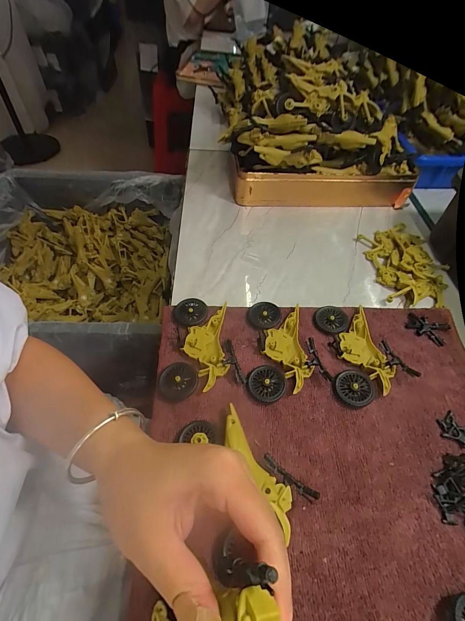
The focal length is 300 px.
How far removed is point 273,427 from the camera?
0.28 m

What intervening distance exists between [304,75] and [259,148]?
0.15 m

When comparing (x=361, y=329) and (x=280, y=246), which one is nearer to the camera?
(x=361, y=329)

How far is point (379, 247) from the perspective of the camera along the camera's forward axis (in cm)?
42.3

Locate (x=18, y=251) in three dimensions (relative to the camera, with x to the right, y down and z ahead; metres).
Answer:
(-0.486, -0.134, 0.676)

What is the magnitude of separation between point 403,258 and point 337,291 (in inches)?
4.14

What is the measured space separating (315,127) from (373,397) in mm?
349

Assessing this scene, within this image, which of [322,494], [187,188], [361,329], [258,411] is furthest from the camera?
[187,188]

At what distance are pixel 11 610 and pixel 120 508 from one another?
0.17 m

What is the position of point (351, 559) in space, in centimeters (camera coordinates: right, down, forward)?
(8.8, 18.5, 22.1)

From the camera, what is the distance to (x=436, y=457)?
26.5 cm

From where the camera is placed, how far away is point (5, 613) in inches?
8.08

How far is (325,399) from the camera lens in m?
0.29

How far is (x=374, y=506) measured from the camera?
24.2 cm

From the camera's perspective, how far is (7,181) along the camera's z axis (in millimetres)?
654

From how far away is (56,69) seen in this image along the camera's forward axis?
205.9 cm

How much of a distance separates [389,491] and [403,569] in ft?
0.16

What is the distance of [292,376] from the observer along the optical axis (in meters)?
0.30

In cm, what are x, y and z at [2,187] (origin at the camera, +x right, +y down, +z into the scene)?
(-49.2, -26.4, 63.8)

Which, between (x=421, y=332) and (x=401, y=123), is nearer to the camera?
(x=421, y=332)

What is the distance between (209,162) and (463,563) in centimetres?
61.1

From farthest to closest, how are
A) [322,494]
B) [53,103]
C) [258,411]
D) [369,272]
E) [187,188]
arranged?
[53,103] > [187,188] > [369,272] > [258,411] > [322,494]
